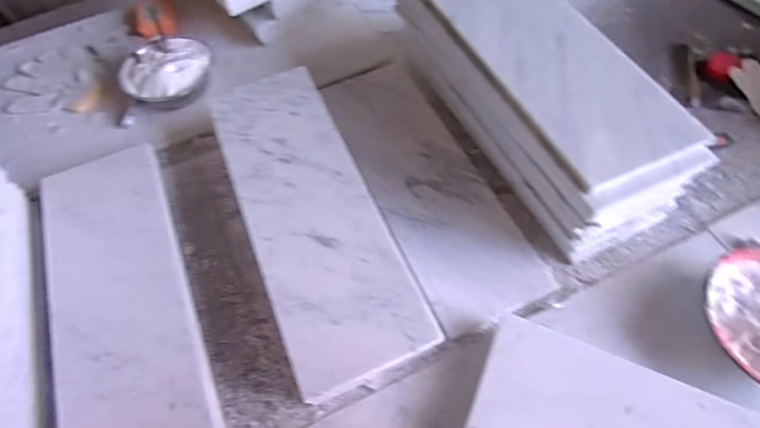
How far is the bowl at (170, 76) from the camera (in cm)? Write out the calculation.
Edges: (118, 72), (208, 72)
Actual size ~ 15.3 cm
Size in pixels = 208 - 118 = 90 px
Focal length ~ 450 px
Depth = focal length * actual size / size in pixels = 450 * 15.3 / 90 = 76.5 cm
